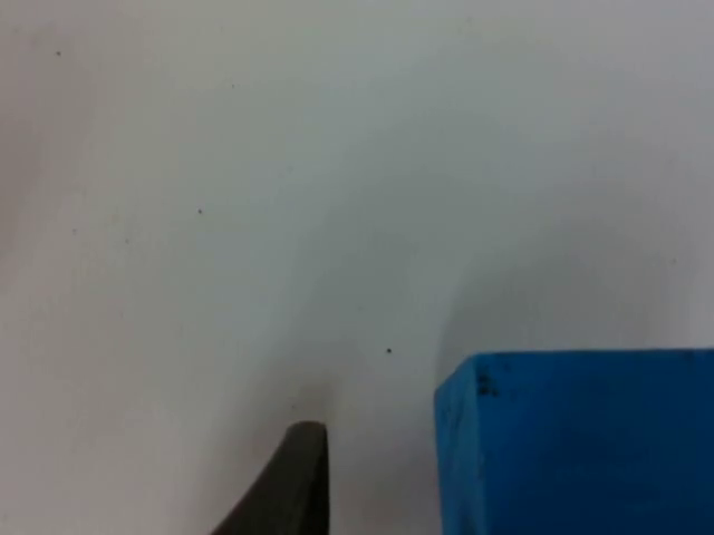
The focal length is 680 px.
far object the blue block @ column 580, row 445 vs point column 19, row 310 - point column 19, row 310
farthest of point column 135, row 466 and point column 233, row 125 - point column 233, row 125
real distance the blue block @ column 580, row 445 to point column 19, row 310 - 12.5 centimeters
